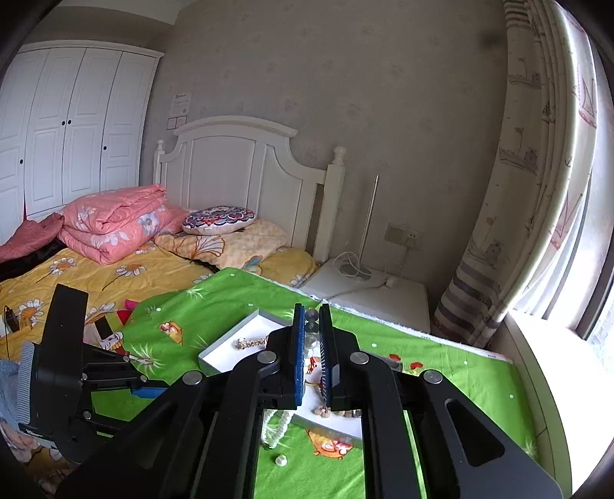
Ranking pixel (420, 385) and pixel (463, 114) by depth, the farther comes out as pixel (463, 114).
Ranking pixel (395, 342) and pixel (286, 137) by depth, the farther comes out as pixel (286, 137).
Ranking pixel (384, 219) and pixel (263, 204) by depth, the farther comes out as pixel (263, 204).
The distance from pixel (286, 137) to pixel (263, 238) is 53.4 cm.
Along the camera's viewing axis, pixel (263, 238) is 111.8 cm out.
